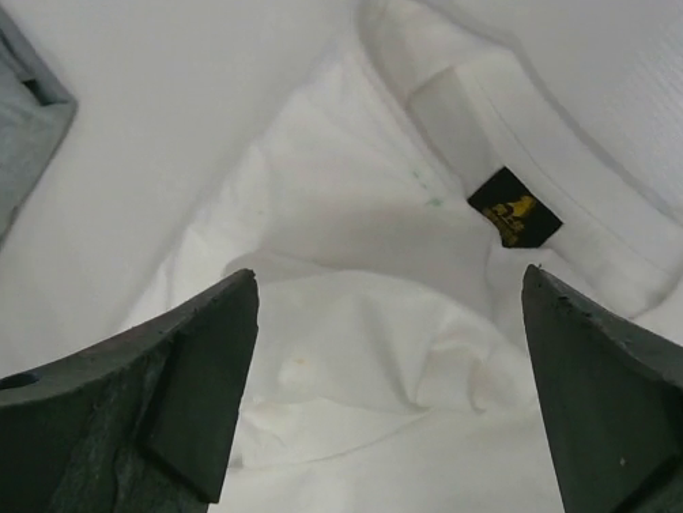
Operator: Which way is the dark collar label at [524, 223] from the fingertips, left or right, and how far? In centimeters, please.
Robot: 5.8 centimeters to the right
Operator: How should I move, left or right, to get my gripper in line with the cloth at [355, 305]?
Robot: Left
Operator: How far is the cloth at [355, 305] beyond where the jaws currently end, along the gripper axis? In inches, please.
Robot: 1.5 inches
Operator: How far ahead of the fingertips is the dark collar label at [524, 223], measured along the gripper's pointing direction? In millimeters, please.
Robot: 70 millimeters
